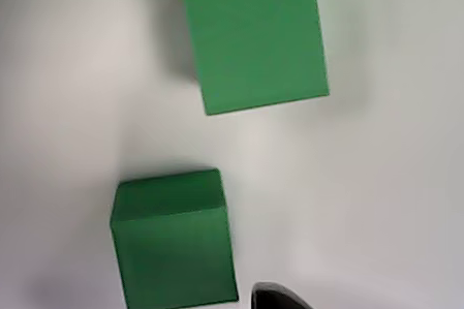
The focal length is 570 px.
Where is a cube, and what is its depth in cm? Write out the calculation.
Position in the image: (254, 21)
Opposite edges: (193, 46), (320, 25)
Size in the image = sqrt((320 - 193)^2 + (46 - 25)^2) = 129 px
Physical size: about 2.0 cm
Distance from the camera = focal length * physical size / size in the image = 570 * 2.0 / 129 = 8.8 cm
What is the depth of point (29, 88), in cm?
10.4
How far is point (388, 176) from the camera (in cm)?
11.2
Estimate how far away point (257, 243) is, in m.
0.116
